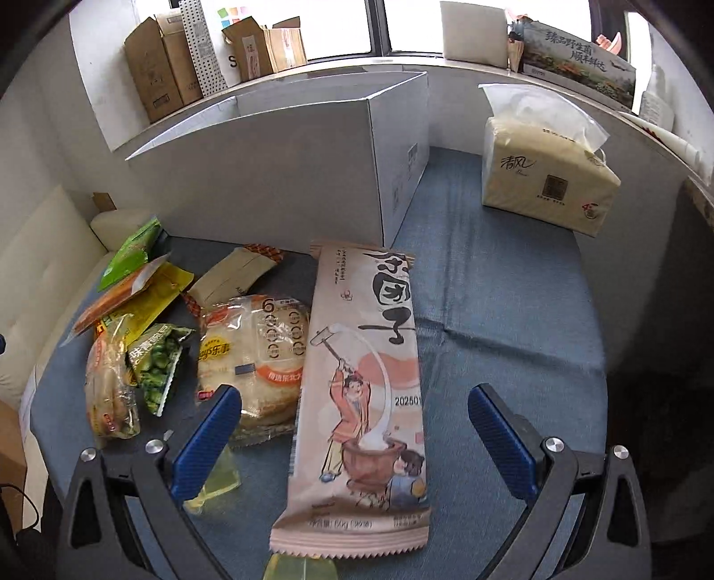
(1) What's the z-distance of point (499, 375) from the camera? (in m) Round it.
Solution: 0.14 metres.
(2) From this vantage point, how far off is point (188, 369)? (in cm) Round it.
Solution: 17 centimetres.
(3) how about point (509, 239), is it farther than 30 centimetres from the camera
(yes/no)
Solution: No.
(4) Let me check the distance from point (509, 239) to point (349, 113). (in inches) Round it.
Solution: 7 inches.
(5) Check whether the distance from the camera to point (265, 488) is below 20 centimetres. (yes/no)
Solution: Yes.
